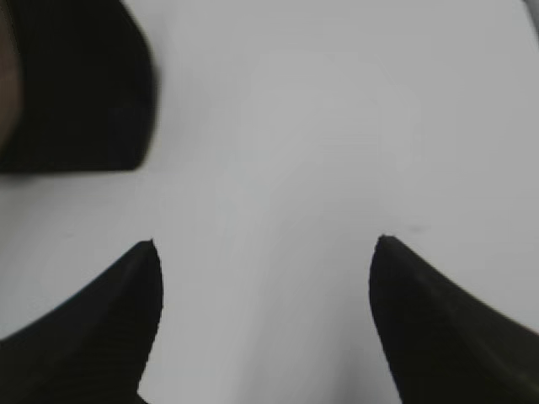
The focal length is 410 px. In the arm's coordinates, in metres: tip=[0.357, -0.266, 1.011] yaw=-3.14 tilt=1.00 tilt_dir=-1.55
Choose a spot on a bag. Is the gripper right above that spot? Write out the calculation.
Bag: at (75, 83)
Going straight down, the gripper lands at: (270, 387)
Gap right in the picture ≈ -0.158 m
Gap up in the picture ≈ 0.217 m
Picture right, in the arm's axes = (cos(yaw), sin(yaw)) = (cos(-3.14), sin(-3.14)) = (-1.000, -0.002)
Picture up, in the arm's axes = (-sin(yaw), cos(yaw)) = (0.002, -1.000)
Move = gap right * picture right + gap up * picture up = -0.158 * (-1.000, -0.002) + 0.217 * (0.002, -1.000) = (0.158, -0.217) m
Goal = tip + move = (0.357, -0.266) + (0.158, -0.217) = (0.515, -0.483) m
Length of the move = sqrt(0.158^2 + (-0.217)^2) = 0.268 m
Lined up (within 0.02 m)? 0.268 >= 0.02, so no
